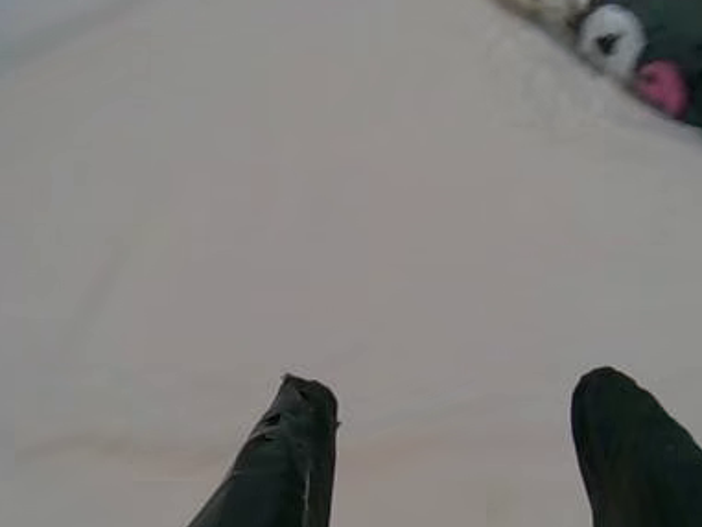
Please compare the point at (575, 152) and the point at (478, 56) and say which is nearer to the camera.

the point at (575, 152)

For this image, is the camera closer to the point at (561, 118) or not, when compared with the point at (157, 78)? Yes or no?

yes

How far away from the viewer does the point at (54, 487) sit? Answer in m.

0.445 m

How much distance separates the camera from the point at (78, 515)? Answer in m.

0.428 m

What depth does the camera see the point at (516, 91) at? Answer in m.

0.590 m

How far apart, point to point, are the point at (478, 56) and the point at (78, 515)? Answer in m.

0.458 m

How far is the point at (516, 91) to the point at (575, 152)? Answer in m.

0.086 m

